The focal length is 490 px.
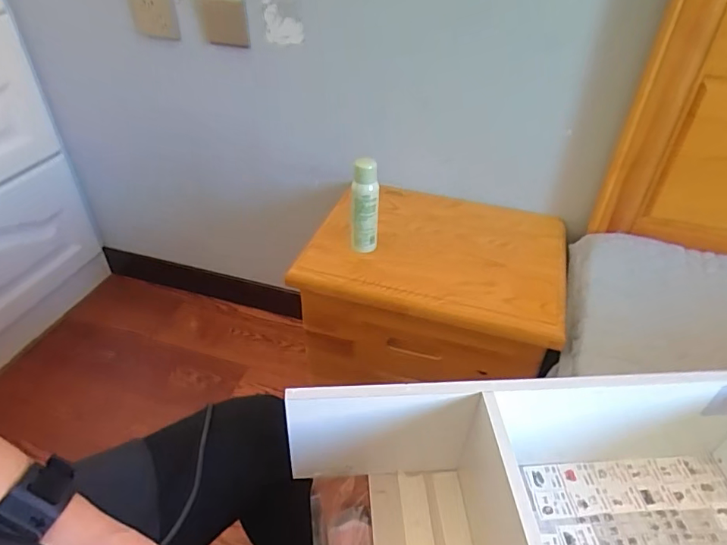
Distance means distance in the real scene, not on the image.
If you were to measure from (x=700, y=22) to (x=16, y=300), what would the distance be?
56.06 inches

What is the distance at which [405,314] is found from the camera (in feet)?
2.528

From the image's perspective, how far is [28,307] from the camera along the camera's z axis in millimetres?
1188

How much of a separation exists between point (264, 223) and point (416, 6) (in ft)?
3.030

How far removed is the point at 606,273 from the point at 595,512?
1.305 feet

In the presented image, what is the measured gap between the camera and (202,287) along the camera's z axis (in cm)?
137.2

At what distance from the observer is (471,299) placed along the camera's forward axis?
2.463 feet

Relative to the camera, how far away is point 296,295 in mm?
1278

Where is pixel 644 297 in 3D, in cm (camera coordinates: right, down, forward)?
(43.8, 3.9, 75.5)

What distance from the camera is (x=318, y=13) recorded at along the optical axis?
74.2 centimetres

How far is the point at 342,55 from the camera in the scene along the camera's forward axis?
2.723 feet

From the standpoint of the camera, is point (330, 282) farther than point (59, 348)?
No

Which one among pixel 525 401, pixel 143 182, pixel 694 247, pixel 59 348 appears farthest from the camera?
pixel 143 182

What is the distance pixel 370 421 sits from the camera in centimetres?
48.7

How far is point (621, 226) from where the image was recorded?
856 mm

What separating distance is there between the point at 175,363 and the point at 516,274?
860mm

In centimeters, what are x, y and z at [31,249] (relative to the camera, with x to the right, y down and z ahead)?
(-80.4, -5.6, 120.5)

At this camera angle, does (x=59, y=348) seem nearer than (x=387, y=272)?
No

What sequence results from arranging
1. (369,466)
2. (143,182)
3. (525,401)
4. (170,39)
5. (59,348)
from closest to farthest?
(525,401), (369,466), (170,39), (59,348), (143,182)

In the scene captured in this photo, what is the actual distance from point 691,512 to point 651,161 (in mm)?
520

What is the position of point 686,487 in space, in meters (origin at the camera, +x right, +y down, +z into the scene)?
(0.360, 0.240, 0.544)

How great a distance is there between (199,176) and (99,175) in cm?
38.8

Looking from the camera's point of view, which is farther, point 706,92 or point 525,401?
point 706,92
